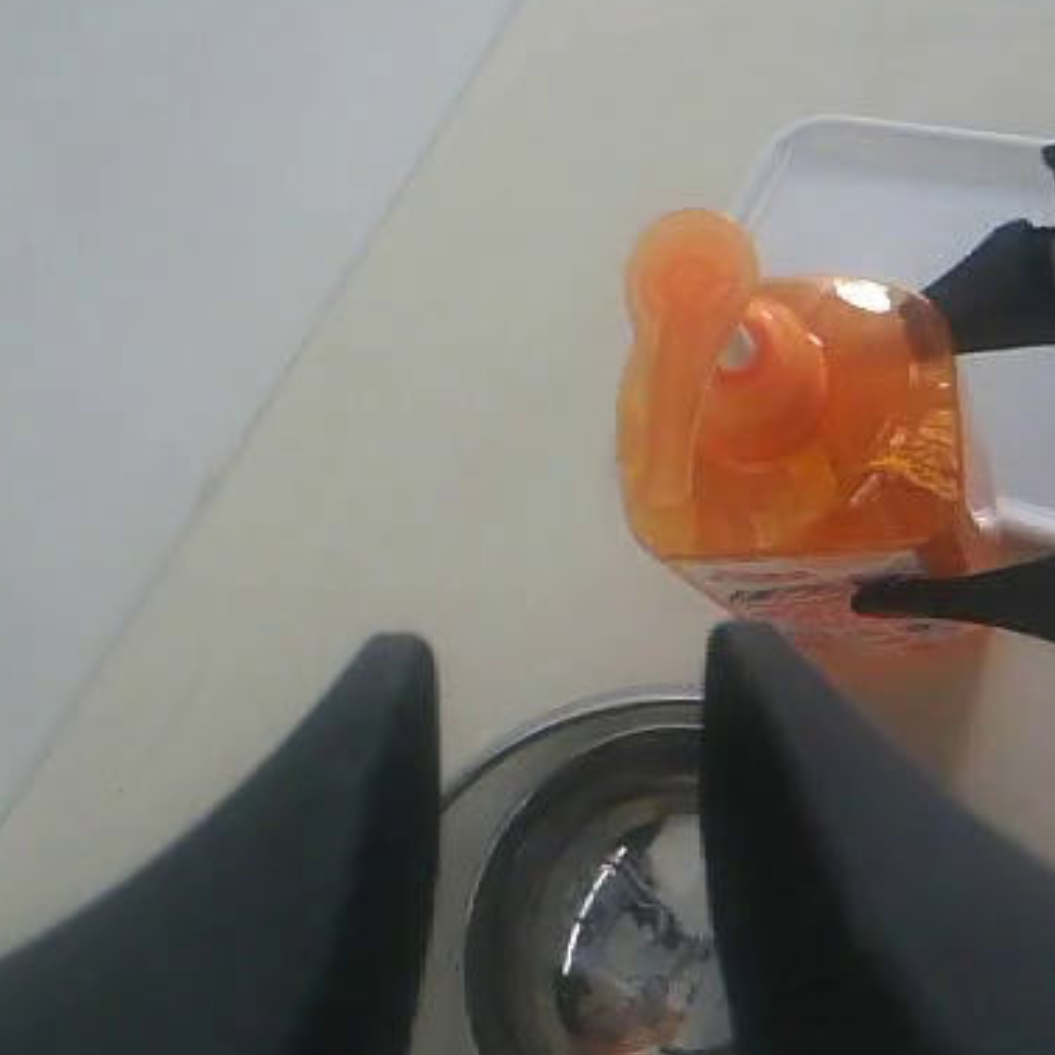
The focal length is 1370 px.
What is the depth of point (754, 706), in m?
0.097
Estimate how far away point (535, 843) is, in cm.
43.0
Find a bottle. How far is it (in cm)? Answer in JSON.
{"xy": [790, 449], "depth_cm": 34.5}
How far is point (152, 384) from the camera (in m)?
0.604
